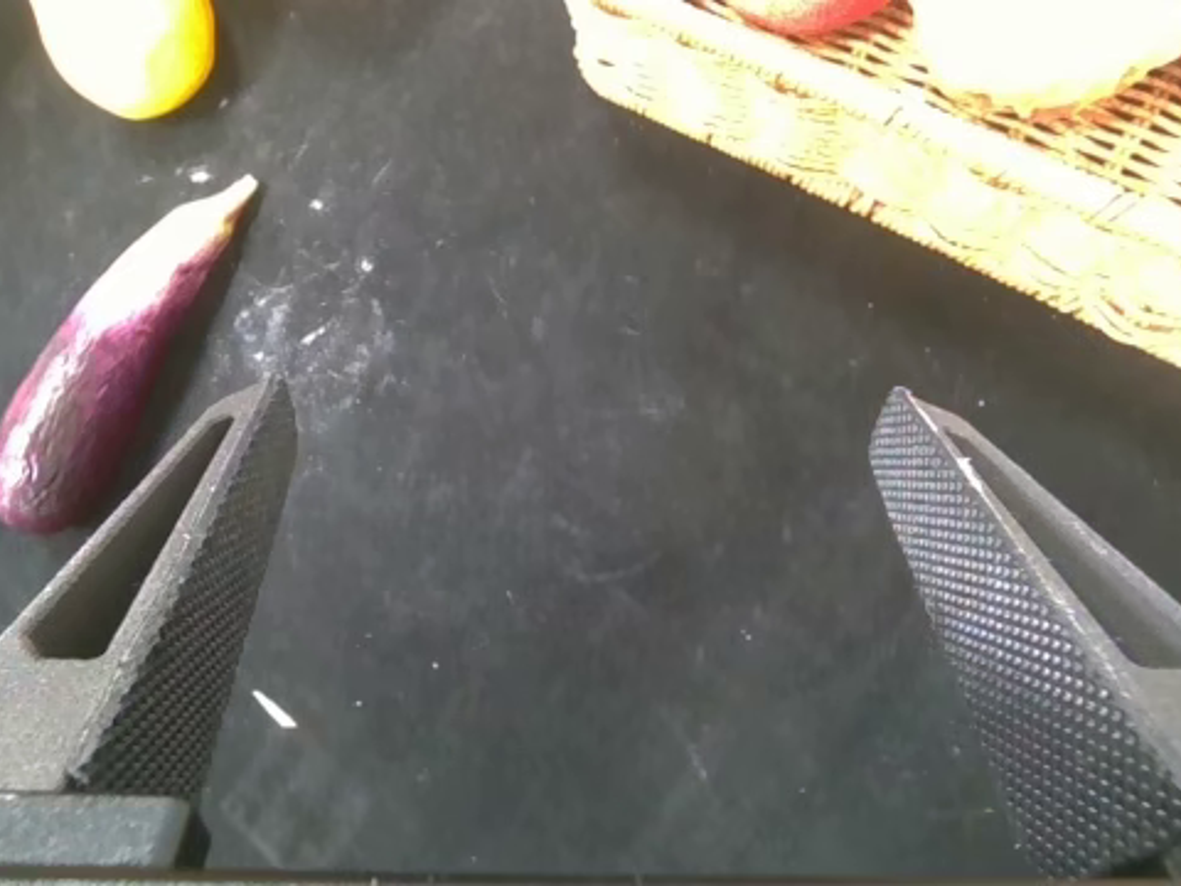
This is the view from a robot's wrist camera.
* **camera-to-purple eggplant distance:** 32.1 centimetres
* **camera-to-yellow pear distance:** 32.6 centimetres
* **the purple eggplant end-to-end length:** 14.9 centimetres
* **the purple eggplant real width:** 4.2 centimetres
